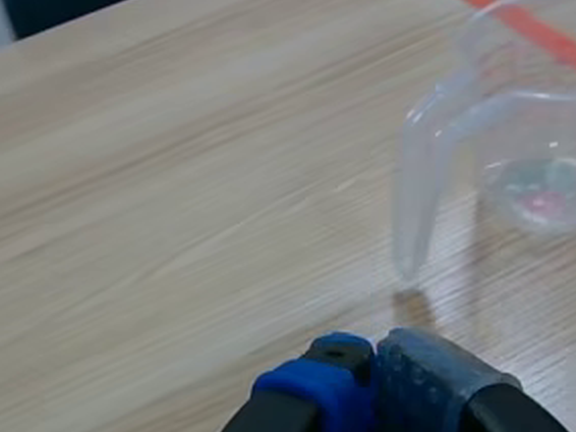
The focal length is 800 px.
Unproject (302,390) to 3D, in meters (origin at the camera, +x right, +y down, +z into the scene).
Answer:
(0.002, 0.024, 0.107)

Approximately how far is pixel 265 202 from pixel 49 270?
0.396 feet

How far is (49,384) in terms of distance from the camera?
36.7 cm

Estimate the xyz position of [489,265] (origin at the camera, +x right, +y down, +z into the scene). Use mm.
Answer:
(95, 24, 377)

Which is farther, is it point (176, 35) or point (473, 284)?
point (176, 35)

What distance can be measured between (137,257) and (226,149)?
9.7cm

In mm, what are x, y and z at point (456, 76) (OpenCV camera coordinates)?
(71, -58, 347)

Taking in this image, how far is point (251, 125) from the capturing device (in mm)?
501

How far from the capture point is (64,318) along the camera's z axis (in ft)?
1.311

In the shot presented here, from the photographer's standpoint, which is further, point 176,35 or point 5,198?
point 176,35

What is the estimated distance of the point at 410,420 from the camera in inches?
4.45

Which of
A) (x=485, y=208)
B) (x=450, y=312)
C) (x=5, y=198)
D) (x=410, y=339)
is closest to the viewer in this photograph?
(x=410, y=339)

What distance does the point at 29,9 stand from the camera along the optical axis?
0.658m

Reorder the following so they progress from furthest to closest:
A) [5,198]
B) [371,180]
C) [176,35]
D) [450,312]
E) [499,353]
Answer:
[176,35] → [5,198] → [371,180] → [450,312] → [499,353]

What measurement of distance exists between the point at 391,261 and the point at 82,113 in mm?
259

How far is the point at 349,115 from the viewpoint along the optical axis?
493mm

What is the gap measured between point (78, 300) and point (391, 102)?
0.722 ft

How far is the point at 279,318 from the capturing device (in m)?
0.374

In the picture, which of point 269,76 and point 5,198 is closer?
point 5,198

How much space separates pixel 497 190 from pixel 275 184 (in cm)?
13.1

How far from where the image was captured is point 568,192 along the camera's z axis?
35.8 centimetres

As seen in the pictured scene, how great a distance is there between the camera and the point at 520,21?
391mm
